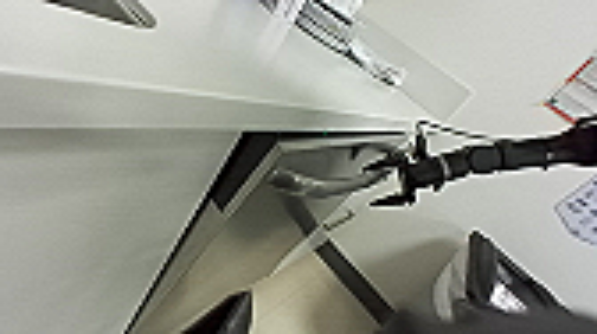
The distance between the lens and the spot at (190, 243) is 51.1 cm.
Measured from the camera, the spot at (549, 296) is 113.8 cm away.
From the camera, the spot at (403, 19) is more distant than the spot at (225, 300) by 122.9 cm.
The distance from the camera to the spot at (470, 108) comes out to 126.4 cm.
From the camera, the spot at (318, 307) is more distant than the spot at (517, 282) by 19.1 cm.
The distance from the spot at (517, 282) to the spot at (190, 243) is 123.2 cm.
